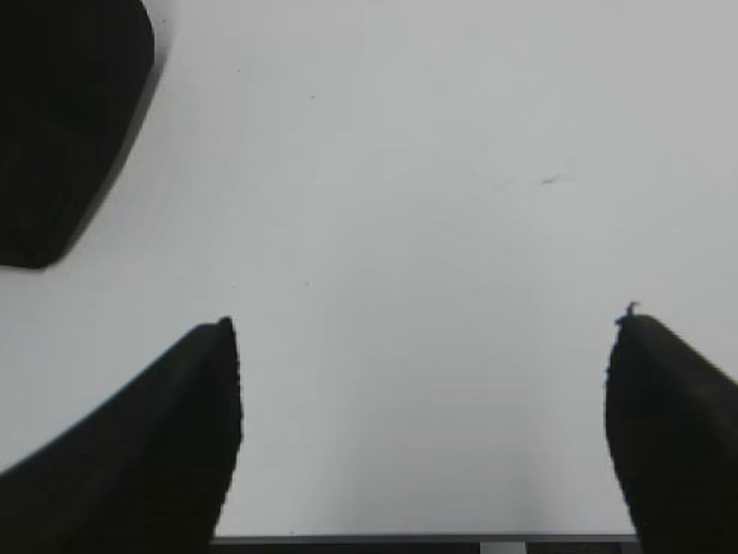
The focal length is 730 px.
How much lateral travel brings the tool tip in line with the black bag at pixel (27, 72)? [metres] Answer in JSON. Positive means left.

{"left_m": 0.160}

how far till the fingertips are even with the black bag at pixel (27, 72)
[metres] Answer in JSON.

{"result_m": 0.207}

